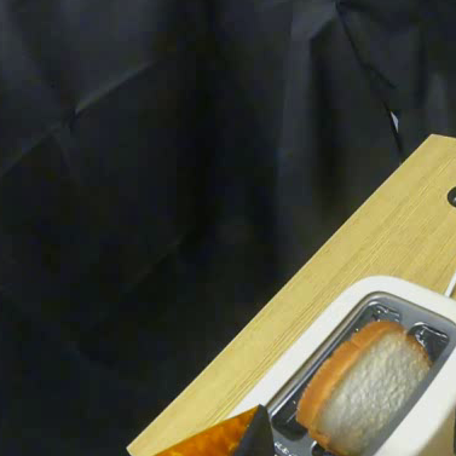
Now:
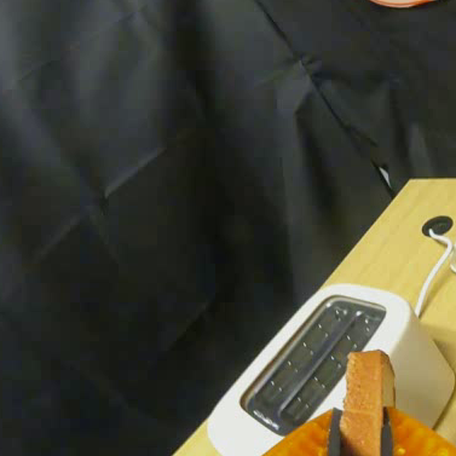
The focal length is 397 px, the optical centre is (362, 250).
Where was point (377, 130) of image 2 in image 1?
[399, 72]
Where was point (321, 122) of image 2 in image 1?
[337, 54]
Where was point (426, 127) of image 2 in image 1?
[450, 79]
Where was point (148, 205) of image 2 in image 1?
[125, 127]
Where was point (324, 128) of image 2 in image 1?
[340, 61]
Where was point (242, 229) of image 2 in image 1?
[227, 162]
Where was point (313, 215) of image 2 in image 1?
[311, 153]
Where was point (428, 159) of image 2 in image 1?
[446, 112]
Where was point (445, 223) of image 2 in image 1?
out of view
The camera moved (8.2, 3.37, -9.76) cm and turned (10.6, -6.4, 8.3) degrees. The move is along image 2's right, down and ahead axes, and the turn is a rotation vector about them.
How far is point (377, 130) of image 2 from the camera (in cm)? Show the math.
Match in image 1: (399, 72)
Lens distortion: too large to triangulate
Depth by eye ≈ 100.0 cm
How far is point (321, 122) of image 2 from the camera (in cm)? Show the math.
Match in image 1: (337, 54)
Lens distortion: too large to triangulate
Depth by eye ≈ 97.0 cm
